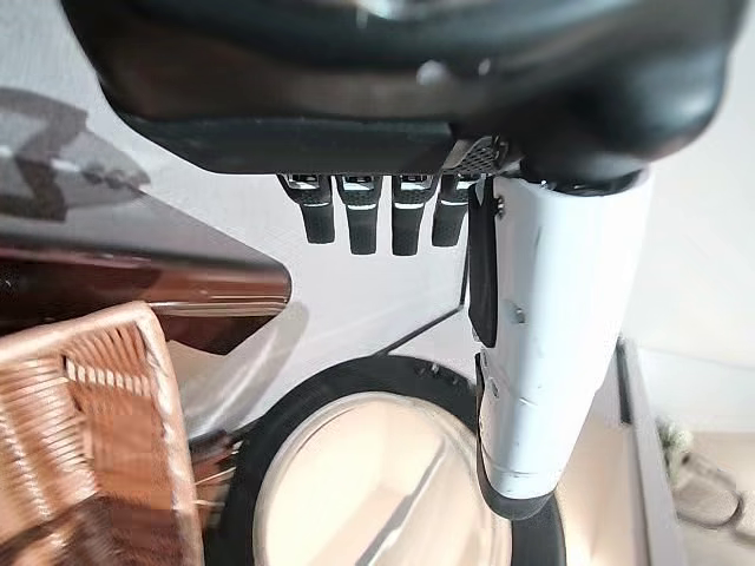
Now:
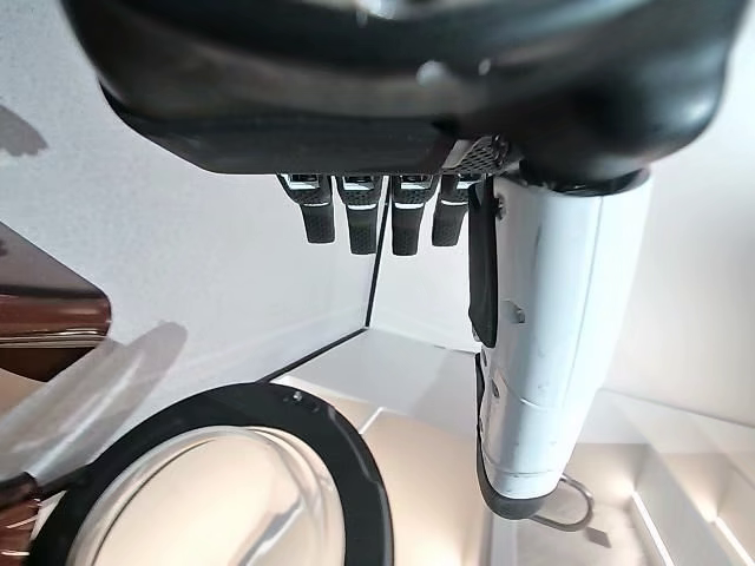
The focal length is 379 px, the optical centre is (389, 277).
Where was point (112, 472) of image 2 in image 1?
[274, 434]
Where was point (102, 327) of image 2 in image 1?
[285, 295]
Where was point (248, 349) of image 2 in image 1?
[360, 327]
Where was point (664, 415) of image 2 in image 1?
out of view
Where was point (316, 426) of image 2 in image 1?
[457, 396]
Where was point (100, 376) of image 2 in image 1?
[246, 350]
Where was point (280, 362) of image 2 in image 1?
[391, 338]
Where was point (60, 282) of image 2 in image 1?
[245, 256]
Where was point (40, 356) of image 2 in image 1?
[234, 324]
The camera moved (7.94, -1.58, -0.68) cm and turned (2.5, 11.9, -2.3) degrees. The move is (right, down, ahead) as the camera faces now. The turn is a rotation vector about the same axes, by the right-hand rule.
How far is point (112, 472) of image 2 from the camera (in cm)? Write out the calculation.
Same point in image 1: (274, 434)
Lens distortion: small
With the camera's turn undone = (274, 434) rotated by (-2.5, -11.9, 2.3) degrees = (170, 463)
Disparity in x = 170 - 112 = 58 px
Pixels from centre = 170 - 389 = -219 px
Depth = (focal length * move right - pixels from centre * move ahead) / disparity = (379 * 7.94 - (-219) * (-0.68)) / 58 = (3009.26 - 148.92) / 58 = 2860.34 / 58 = 49.3 cm
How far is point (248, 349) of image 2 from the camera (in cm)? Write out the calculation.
Same point in image 1: (360, 327)
Lens distortion: small
With the camera's turn undone = (360, 327) rotated by (-2.5, -11.9, 2.3) degrees = (275, 343)
Disparity in x = 275 - 248 = 27 px
Pixels from centre = 275 - 389 = -114 px
Depth = (focal length * move right - pixels from centre * move ahead) / disparity = (379 * 7.94 - (-114) * (-0.68)) / 27 = (3009.26 - 77.52) / 27 = 2931.74 / 27 = 108.6 cm
